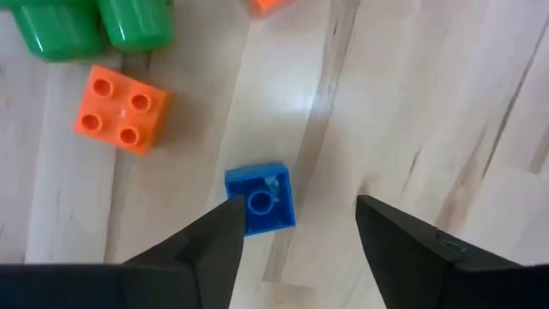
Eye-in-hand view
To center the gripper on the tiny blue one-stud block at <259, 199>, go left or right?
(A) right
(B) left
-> B
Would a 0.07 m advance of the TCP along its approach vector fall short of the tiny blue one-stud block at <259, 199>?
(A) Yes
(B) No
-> B
